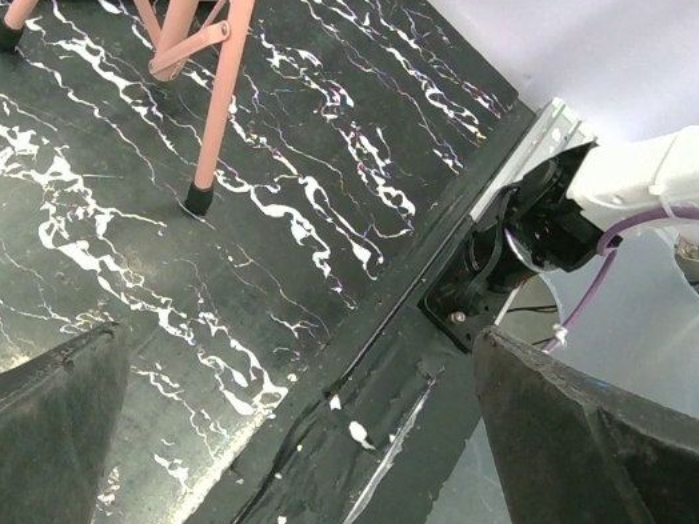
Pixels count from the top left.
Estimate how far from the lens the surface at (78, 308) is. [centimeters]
38.8 cm
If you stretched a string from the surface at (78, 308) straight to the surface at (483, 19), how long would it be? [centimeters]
58.9 cm
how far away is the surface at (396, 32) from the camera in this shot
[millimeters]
663 mm
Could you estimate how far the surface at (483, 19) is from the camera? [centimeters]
72.3 cm
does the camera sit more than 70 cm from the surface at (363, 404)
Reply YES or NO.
NO
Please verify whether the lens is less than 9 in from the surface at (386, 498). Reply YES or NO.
NO
